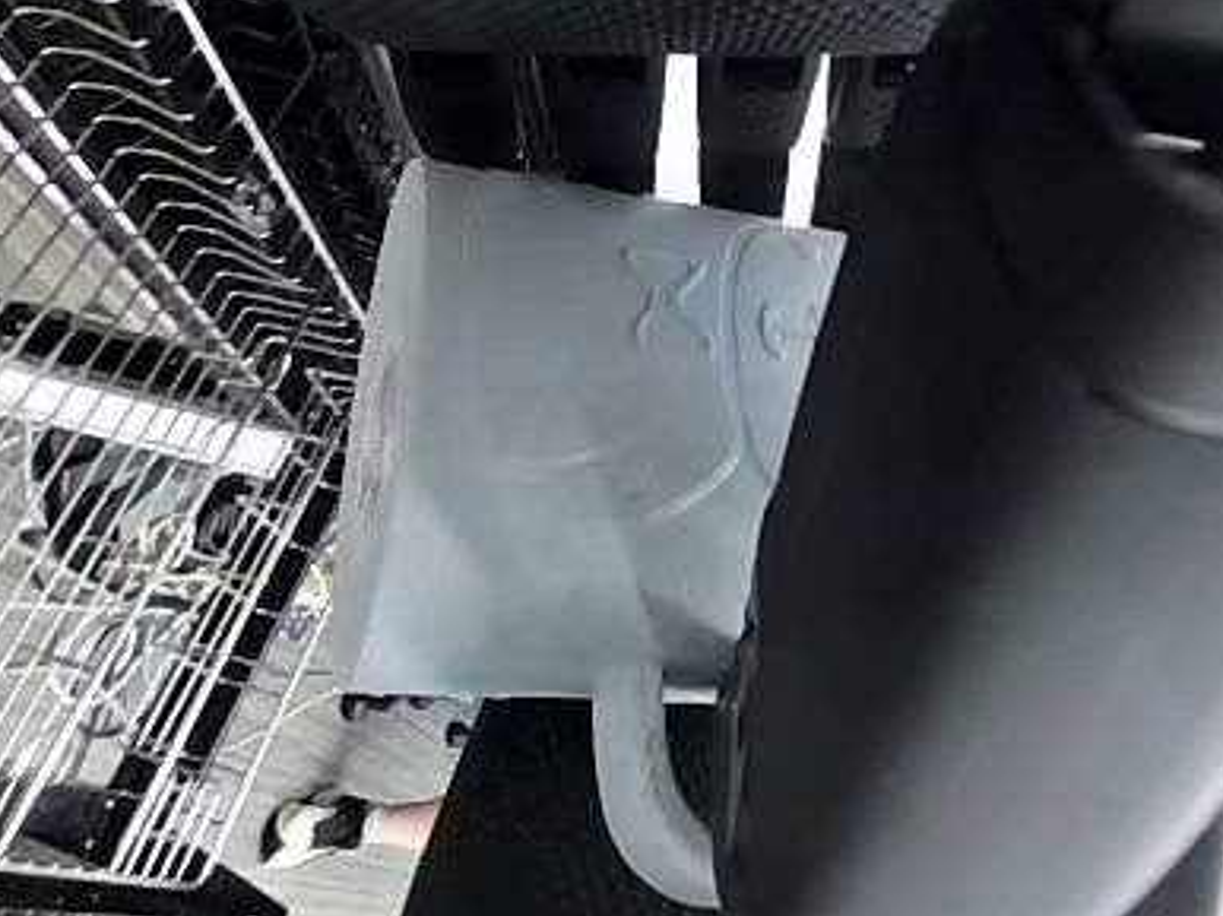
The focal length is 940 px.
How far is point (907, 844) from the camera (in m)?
0.063
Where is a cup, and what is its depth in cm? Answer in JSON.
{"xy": [543, 445], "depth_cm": 10.8}
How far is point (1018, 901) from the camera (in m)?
0.064
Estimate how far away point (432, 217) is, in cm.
11.5
